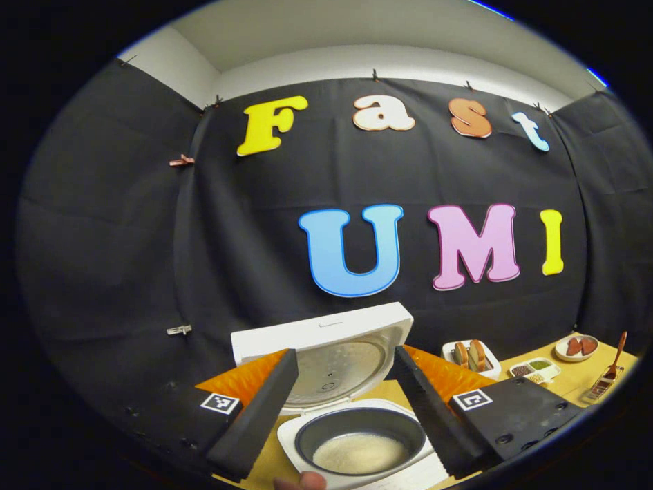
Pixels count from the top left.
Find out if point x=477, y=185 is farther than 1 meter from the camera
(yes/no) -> No
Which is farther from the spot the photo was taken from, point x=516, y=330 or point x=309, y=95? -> Point x=309, y=95
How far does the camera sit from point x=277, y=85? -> 0.804 meters
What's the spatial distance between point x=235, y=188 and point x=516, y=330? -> 1.213 meters
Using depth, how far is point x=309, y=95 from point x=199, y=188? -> 0.657 meters
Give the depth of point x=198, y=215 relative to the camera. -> 0.755 meters
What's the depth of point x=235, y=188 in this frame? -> 0.760 meters
